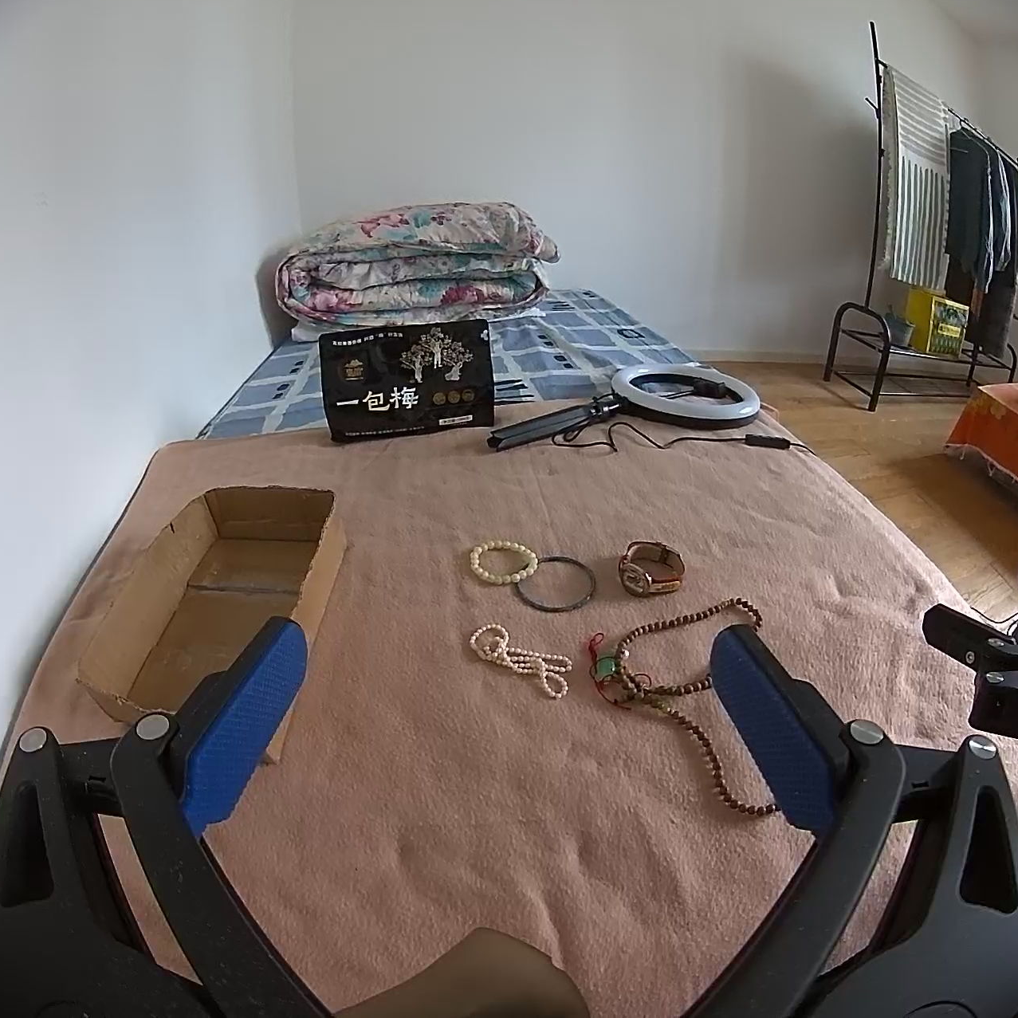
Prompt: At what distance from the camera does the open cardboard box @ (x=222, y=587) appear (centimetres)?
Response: 41.3 cm

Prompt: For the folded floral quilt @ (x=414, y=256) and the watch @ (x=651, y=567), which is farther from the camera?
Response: the folded floral quilt

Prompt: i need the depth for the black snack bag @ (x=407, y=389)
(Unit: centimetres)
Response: 65.7 cm

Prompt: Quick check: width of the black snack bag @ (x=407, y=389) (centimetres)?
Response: 15.3 cm

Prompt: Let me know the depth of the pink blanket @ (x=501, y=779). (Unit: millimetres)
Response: 276 mm

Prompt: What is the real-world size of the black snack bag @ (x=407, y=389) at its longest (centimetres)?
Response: 23.7 cm

